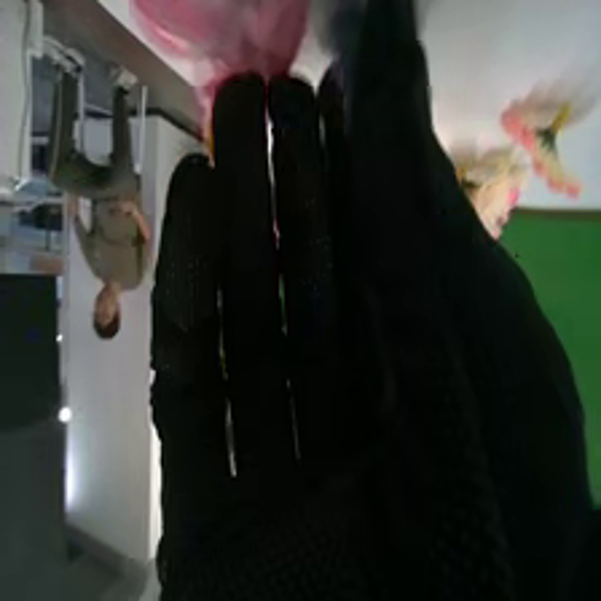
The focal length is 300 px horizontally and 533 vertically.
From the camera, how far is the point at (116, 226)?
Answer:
236.6cm
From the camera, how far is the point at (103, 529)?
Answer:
276.4cm
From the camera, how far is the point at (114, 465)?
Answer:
272.6cm
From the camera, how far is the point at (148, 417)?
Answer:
263.0cm
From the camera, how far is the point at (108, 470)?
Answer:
274.2cm
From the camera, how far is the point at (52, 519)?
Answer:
59.0cm
